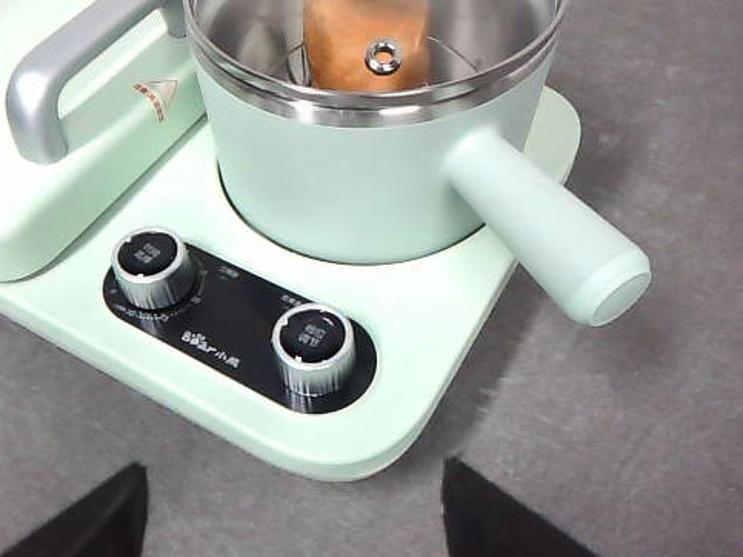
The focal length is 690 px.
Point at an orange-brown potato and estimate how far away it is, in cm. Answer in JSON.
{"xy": [359, 25], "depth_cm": 28.8}
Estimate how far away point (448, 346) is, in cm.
29.2
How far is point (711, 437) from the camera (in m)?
0.317
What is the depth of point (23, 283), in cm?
32.7
